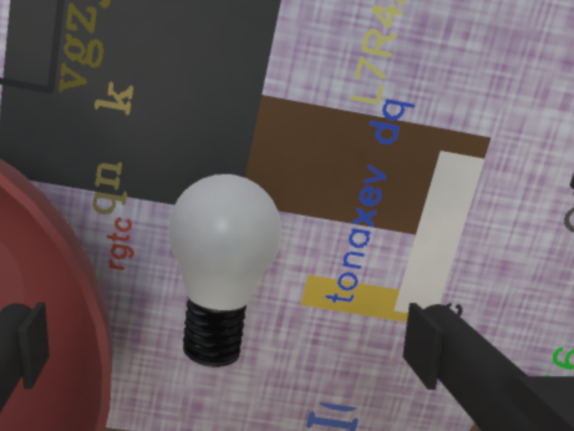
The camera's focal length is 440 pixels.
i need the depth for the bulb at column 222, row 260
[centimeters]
15.9 centimeters
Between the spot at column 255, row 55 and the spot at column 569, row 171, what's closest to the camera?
The spot at column 255, row 55
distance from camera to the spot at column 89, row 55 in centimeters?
17.0 centimeters
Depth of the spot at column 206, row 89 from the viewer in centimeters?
18.5 centimeters
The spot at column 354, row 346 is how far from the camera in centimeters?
23.4 centimeters
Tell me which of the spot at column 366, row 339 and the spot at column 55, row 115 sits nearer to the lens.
The spot at column 55, row 115
